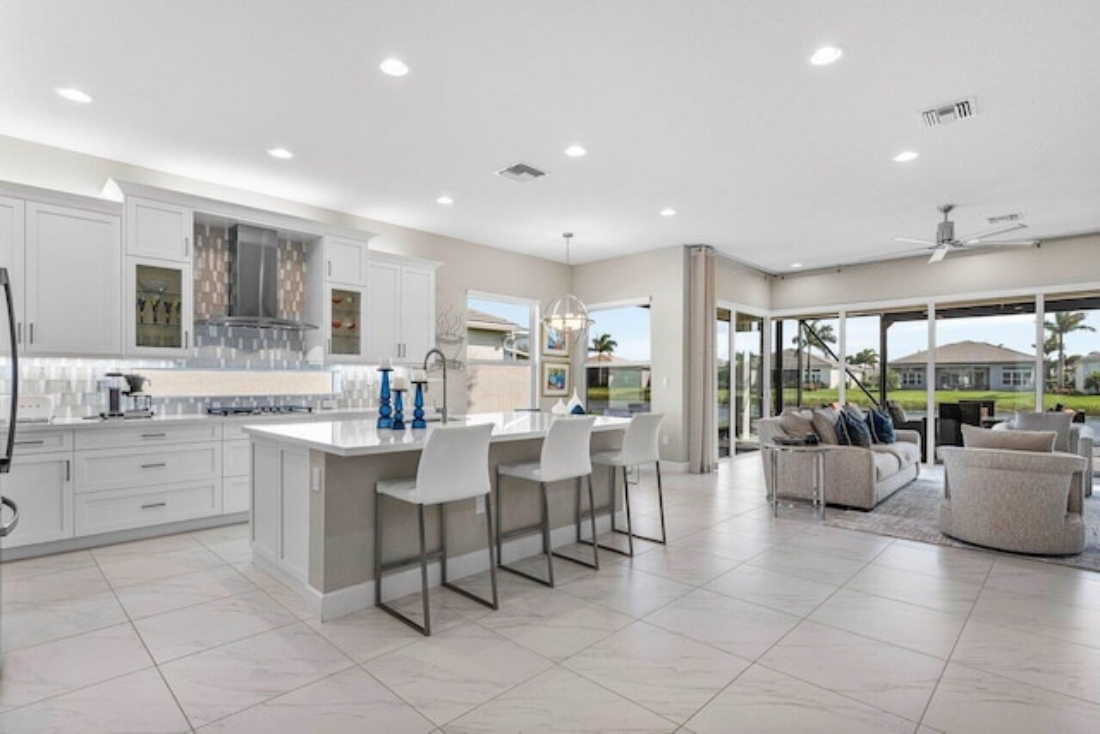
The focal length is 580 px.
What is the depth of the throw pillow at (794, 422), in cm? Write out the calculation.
Endpoints: (777, 422), (812, 422)
Real size ~ 33.1 cm
Size in the image = 812 - 777 = 35 px
Depth = focal length * real size / size in the image = 580 * 33.1 / 35 = 548.5 cm
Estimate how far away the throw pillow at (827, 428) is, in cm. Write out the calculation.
Endpoints: (826, 407), (829, 444)
Real size ~ 35.4 cm
Size in the image = sqrt((829 - 826)**2 + (444 - 407)**2) = 37 px
Depth = focal length * real size / size in the image = 580 * 35.4 / 37 = 554.9 cm
